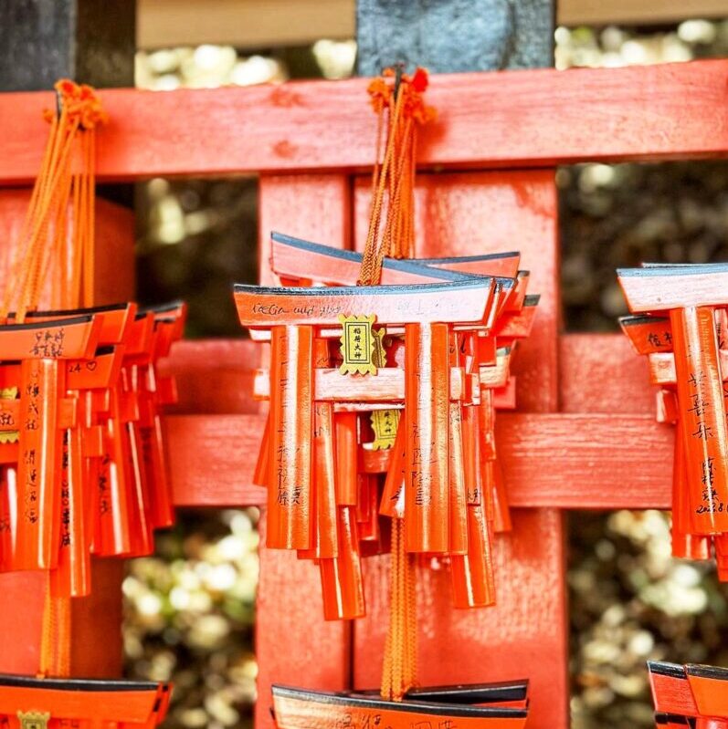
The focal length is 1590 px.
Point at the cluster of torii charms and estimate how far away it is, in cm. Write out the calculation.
Pixel: (385, 411)
Endpoints: (364, 613), (385, 260)
Apparent span = √((385 − 364)² + (613 − 260)²) = 354 px
True span ≈ 22.1 cm
Depth = focal length × true span ÷ apparent span = 1590 × 22.1 ÷ 354 = 99.3 cm
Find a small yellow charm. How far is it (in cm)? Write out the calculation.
Pixel: (358, 345)
Endpoints: (356, 316), (360, 374)
Apparent span = √((360 − 356)² + (374 − 316)²) = 58 px
True span ≈ 3.6 cm
Depth = focal length × true span ÷ apparent span = 1590 × 3.6 ÷ 58 = 98.7 cm
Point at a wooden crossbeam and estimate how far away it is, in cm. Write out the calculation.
Pixel: (527, 443)
Endpoints: (169, 432), (669, 436)
Apparent span = √((669 − 169)² + (436 − 432)²) = 500 px
True span ≈ 36.0 cm
Depth = focal length × true span ÷ apparent span = 1590 × 36.0 ÷ 500 = 114.5 cm
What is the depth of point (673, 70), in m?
1.126
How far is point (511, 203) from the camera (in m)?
1.160
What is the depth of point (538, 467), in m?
1.128
